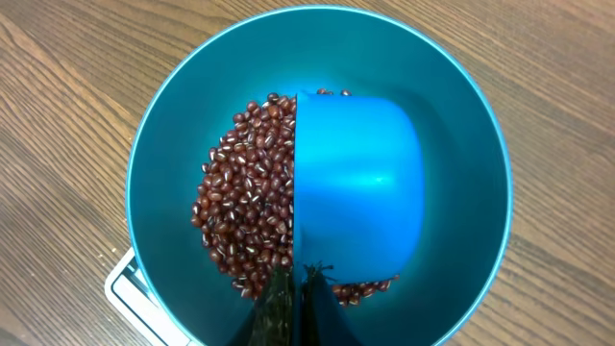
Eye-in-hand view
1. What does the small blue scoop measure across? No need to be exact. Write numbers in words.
Five centimetres
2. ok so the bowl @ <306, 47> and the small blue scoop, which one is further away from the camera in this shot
The bowl
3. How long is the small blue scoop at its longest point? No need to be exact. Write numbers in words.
Seven centimetres
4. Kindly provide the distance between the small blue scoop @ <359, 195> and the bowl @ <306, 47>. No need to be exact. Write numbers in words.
Ten centimetres
